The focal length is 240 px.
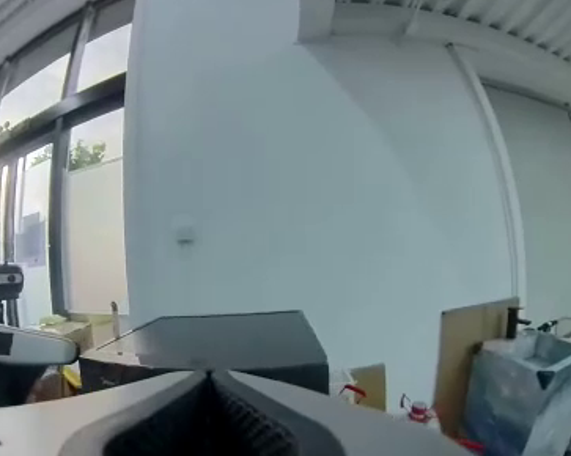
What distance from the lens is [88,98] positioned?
5.171 ft

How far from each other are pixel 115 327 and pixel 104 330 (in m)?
0.963

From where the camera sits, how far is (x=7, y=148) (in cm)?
147.6

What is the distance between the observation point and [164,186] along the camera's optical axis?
125.3 cm

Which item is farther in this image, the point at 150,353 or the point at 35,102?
the point at 35,102

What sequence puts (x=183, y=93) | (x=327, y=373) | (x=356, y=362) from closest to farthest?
(x=327, y=373), (x=356, y=362), (x=183, y=93)

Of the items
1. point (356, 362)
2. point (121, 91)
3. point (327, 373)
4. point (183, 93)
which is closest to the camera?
point (327, 373)

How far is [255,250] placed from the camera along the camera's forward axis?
1236 millimetres

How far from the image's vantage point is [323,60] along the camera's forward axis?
4.716ft

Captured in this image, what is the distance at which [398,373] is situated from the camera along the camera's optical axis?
1201 millimetres

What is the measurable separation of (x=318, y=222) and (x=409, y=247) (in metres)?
0.523

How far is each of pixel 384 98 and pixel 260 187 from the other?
967mm

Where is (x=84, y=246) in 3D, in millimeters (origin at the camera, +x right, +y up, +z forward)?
(-1619, -111, 1491)

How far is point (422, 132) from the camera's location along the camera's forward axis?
4.646ft

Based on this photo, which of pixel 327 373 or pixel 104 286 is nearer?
pixel 327 373

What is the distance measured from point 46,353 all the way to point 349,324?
128.5cm

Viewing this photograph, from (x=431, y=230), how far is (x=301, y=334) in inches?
42.64

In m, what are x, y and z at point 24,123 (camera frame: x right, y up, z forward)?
(-2.655, 1.282, 1.506)

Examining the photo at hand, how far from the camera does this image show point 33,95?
65.77 inches

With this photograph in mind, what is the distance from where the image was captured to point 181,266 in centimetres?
119.7

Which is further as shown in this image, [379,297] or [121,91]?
[121,91]

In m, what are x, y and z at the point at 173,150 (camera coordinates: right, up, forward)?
(-0.635, 0.481, 1.287)

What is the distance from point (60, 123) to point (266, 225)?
2.246 m
